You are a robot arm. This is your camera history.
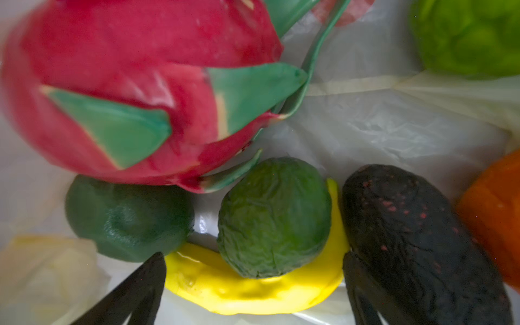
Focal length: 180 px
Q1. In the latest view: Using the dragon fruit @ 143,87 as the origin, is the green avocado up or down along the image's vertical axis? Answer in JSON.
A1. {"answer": "down"}

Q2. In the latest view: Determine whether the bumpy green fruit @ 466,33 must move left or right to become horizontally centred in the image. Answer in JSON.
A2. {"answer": "left"}

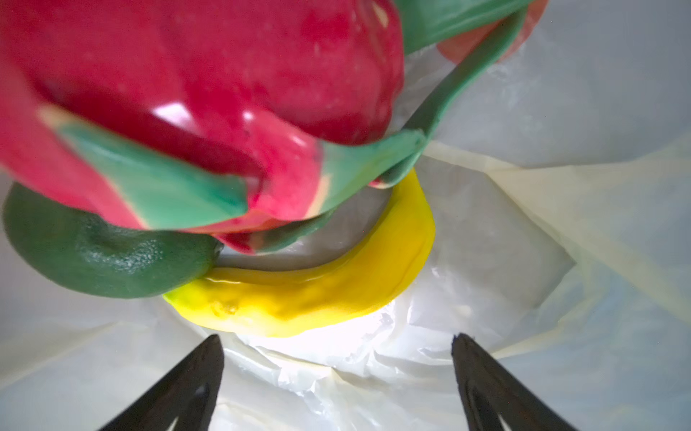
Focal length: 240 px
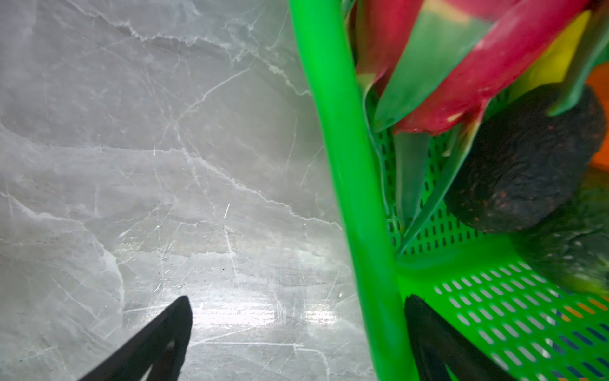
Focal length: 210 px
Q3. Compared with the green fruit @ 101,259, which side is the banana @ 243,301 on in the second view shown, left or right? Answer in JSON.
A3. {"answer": "right"}

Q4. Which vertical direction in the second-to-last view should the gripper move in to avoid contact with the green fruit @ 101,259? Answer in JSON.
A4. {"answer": "down"}

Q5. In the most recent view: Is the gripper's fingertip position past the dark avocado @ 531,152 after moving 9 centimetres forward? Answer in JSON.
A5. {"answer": true}

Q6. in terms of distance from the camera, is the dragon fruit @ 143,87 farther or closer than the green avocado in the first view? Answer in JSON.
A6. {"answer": "closer"}

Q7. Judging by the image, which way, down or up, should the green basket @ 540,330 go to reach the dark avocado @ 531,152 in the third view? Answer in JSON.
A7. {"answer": "up"}

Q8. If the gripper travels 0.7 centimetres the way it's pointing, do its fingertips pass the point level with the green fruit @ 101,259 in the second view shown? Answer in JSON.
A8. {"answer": false}

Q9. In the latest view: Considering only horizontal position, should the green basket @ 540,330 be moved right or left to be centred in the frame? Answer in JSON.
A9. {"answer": "left"}

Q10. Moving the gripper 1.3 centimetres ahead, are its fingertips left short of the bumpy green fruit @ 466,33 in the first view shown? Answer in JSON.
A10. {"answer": true}

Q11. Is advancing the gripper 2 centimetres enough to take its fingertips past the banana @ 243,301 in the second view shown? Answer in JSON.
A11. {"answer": false}

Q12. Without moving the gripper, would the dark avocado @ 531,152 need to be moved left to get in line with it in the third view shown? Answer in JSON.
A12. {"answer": true}

